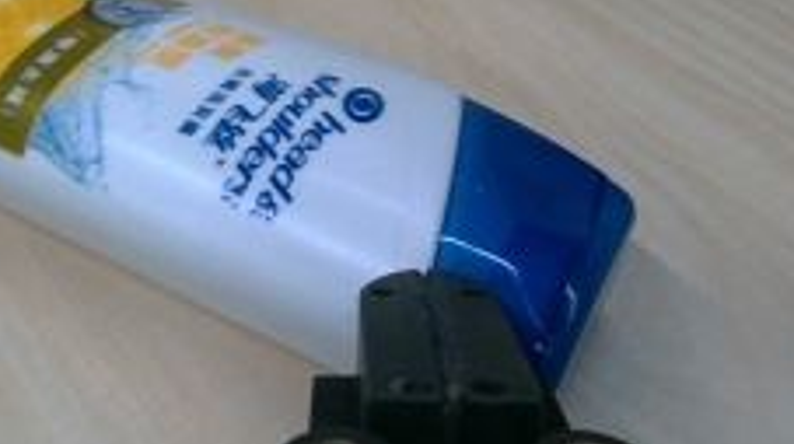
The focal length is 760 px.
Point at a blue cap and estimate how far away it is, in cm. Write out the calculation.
Pixel: (540, 215)
Edges: (447, 214), (599, 284)
Span in pixels = √((599 - 447)² + (284 - 214)²) = 167 px
Actual span ≈ 2.3 cm
Distance from the camera = focal length × actual span / span in pixels = 760 × 2.3 / 167 = 10.5 cm
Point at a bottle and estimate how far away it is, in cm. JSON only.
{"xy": [257, 162], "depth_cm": 12.4}
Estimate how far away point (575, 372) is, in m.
0.134
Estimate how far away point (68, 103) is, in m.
0.136
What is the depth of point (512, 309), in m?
0.095
